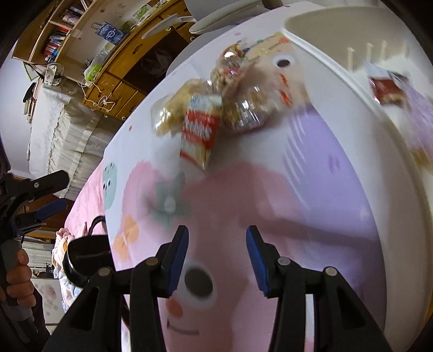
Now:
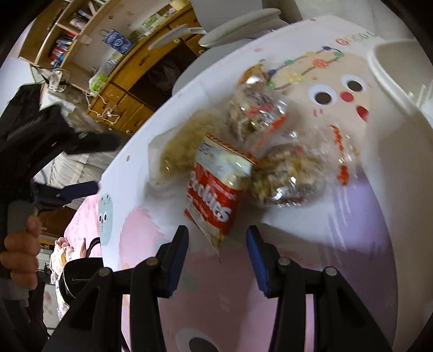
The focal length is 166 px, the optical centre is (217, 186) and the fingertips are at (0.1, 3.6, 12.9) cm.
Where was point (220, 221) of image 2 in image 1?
[205, 140]
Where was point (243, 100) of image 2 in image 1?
[220, 67]
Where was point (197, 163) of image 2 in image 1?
[189, 110]
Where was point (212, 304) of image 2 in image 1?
[203, 225]
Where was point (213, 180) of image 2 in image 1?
[199, 114]
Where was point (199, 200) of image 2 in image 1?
[190, 134]
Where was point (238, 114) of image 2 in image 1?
[216, 76]
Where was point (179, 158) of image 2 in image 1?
[175, 112]
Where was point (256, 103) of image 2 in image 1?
[228, 67]
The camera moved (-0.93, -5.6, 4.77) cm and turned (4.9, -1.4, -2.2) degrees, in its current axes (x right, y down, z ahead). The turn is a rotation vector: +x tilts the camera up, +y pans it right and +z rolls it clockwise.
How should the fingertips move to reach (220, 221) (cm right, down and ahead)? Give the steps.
Same point in image 1: (205, 140)
Lens distortion: small
With the camera's turn undone = (205, 140) rotated by (-4.9, 1.4, 2.2) degrees = (211, 155)
Parallax in y = 155 - 221 = -66 px
Pixels from centre = 155 - 186 = -31 px
Depth = (focal length * move down - pixels from centre * move ahead) / parallax = (166 * (-5.6) - (-31) * 4.77) / (-66) = (-929.6 - (-147.87)) / (-66) = -781.73 / (-66) = 11.8 cm
Right of the camera = (x - centre x) * depth / focal length = (220 - 217) * 11.8 / 166 = 0.2 cm
Down from the camera = (y - centre y) * depth / focal length = (221 - 186) * 11.8 / 166 = 2.5 cm
From the fingertips = (right, down, depth) - fingertips = (0.2, 2.5, 11.8) - (0.1, 3.6, 12.9) = (0.1, -1.1, -1.1) cm
Would the fingertips close on that exact spot? maybe
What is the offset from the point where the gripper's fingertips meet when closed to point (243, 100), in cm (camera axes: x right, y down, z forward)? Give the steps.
Same point in image 1: (220, 67)
Lens distortion: too large to triangulate
Estimated depth ~ 12.6 cm
Right of the camera ~ 2.2 cm
Down from the camera ~ -7.4 cm
From the fingertips = (right, down, depth) - fingertips = (2.2, -7.4, 12.6) - (0.1, 3.6, 12.9) = (2.1, -11.0, -0.3) cm
Would the fingertips close on that exact spot? no
